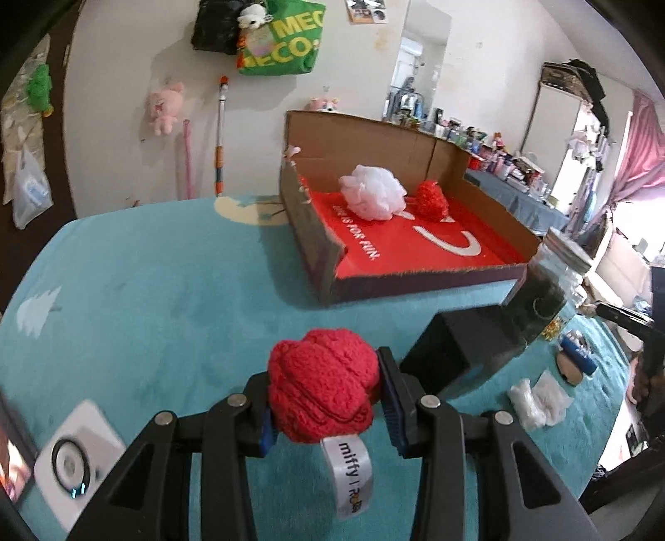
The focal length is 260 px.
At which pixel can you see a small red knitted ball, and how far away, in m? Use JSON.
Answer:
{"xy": [432, 199], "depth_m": 0.400}

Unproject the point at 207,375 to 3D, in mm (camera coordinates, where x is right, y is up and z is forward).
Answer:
(-87, -60, 155)

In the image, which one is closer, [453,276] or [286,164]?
[453,276]

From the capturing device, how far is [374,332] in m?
0.212

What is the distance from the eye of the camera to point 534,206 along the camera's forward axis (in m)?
0.944

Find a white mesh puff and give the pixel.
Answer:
[371, 192]

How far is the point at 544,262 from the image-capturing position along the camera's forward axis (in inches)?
6.63

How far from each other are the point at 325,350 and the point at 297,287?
0.489 ft

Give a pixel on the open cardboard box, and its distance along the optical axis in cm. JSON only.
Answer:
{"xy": [328, 258], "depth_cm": 20.0}

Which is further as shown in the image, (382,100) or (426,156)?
(382,100)

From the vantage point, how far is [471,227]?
43.1 cm

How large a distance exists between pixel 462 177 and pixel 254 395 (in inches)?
21.23

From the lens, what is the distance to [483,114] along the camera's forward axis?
1.201 m

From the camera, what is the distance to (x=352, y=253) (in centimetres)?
28.7

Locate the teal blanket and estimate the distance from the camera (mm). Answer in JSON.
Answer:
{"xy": [145, 312], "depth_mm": 180}

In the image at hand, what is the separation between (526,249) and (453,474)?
16.78 inches

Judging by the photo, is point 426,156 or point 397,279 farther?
point 426,156

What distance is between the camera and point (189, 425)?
0.068 meters

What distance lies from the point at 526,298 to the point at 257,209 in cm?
35.0

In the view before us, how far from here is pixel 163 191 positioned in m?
1.037

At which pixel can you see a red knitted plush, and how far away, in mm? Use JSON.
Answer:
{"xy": [322, 384], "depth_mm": 84}

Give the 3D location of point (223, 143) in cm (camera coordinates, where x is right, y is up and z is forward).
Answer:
(-52.6, 70.0, 100.7)
